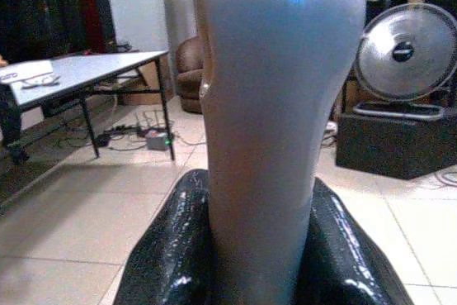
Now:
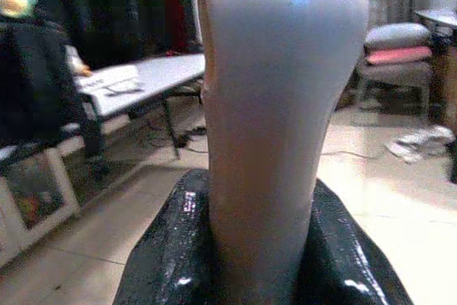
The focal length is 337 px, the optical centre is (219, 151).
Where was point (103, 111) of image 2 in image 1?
[21, 102]
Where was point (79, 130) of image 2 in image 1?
out of view
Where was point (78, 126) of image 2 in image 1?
out of view
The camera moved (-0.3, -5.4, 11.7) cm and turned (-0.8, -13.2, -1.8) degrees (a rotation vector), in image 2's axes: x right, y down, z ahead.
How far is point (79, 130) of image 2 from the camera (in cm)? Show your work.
Same point in image 1: out of view, so can't triangulate
Depth ≈ 73.9 cm
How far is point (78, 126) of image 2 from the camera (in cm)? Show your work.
Same point in image 1: out of view, so can't triangulate
Depth ≈ 73.4 cm
